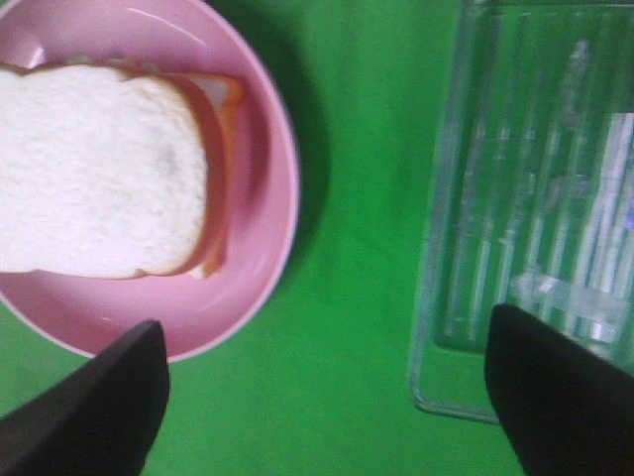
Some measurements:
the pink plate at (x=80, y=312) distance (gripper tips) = 9.0 inches
